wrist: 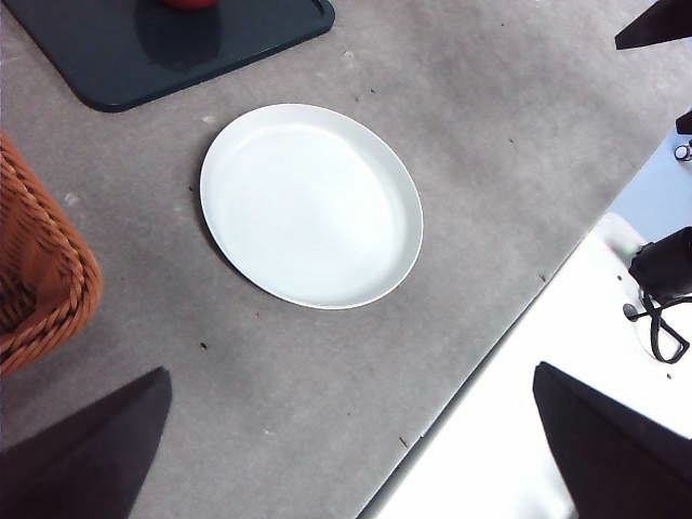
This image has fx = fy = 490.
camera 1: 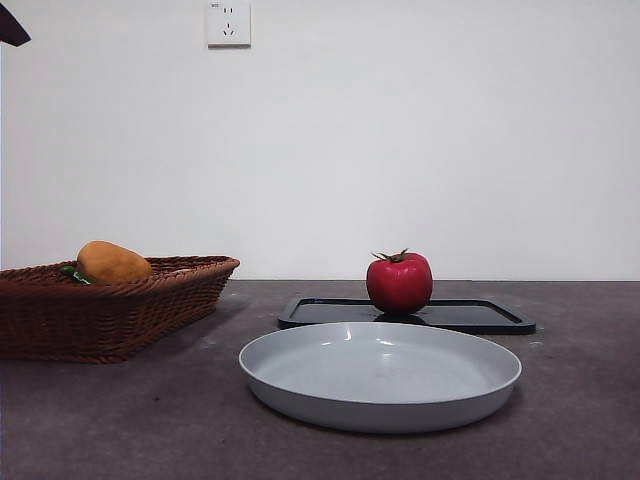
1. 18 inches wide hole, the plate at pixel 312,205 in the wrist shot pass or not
yes
